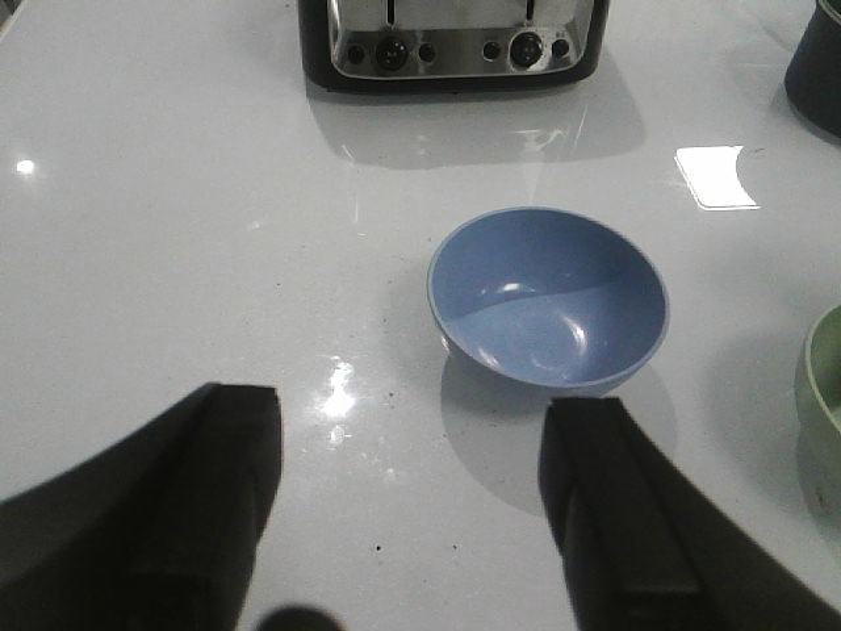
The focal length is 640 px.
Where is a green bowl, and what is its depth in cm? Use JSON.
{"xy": [810, 393], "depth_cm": 32.3}
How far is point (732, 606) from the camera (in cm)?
6.7
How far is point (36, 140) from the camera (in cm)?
53.5
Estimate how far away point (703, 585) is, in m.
0.071
